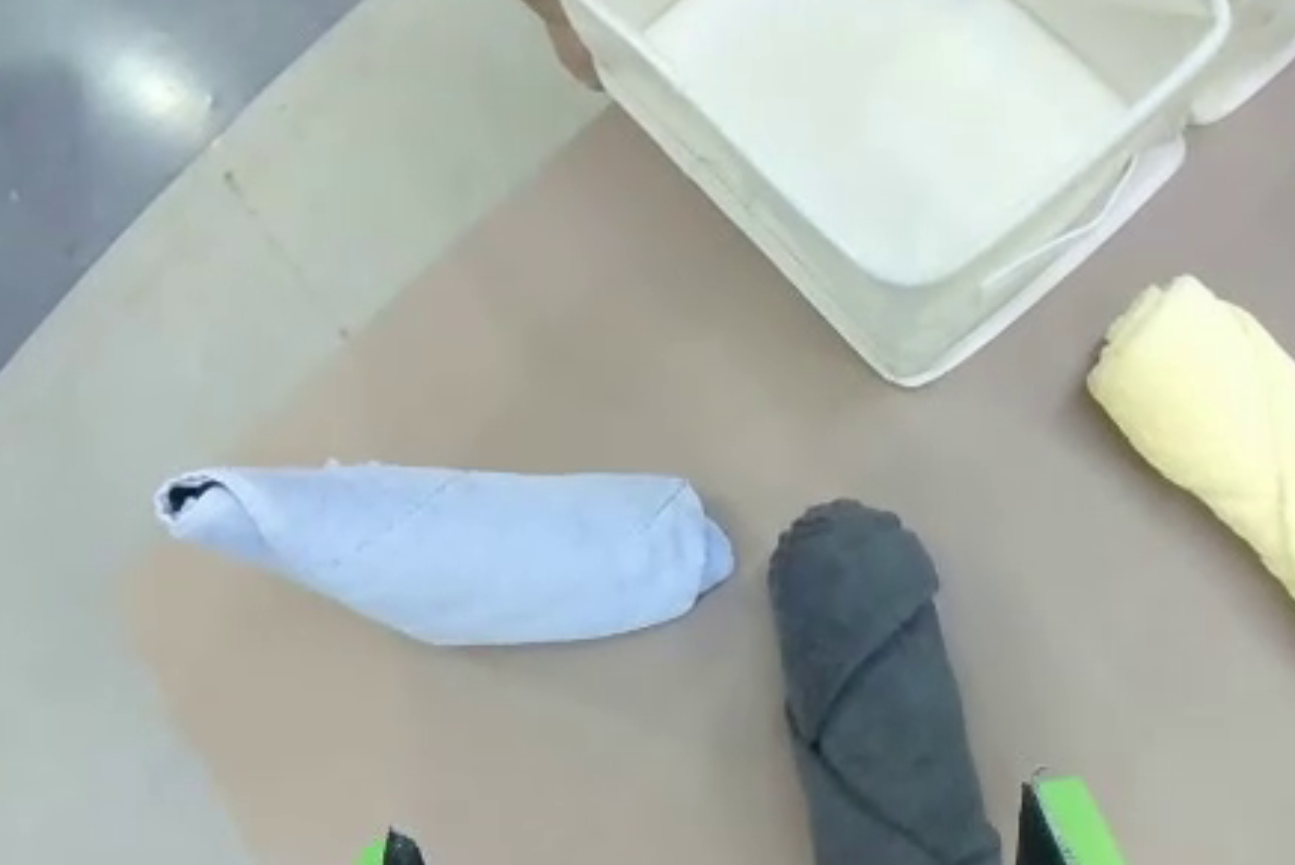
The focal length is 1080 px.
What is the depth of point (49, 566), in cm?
177.8
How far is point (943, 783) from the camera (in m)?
0.448
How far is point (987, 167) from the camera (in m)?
0.530
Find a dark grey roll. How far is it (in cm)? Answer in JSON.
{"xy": [904, 842], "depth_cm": 44.1}
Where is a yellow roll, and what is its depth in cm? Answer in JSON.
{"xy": [1216, 408], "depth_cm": 42.6}
